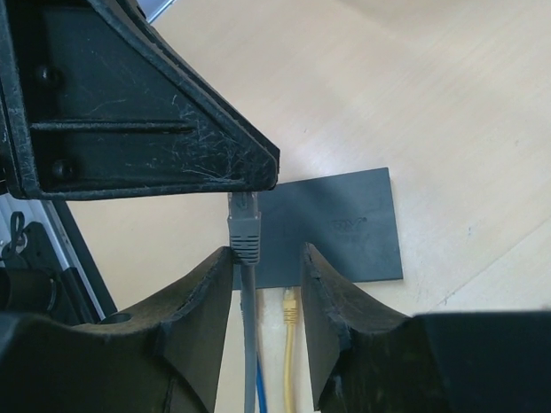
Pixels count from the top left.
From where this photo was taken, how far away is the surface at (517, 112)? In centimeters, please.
31.0 centimetres

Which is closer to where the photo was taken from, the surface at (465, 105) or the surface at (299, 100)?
the surface at (465, 105)

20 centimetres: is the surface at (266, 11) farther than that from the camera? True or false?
true

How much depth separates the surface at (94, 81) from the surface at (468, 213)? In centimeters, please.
19.0 centimetres

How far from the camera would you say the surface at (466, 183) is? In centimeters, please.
31.1 centimetres

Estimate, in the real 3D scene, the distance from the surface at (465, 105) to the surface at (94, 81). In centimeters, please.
32.4 centimetres

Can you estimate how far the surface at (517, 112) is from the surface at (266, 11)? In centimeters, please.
30.2 centimetres

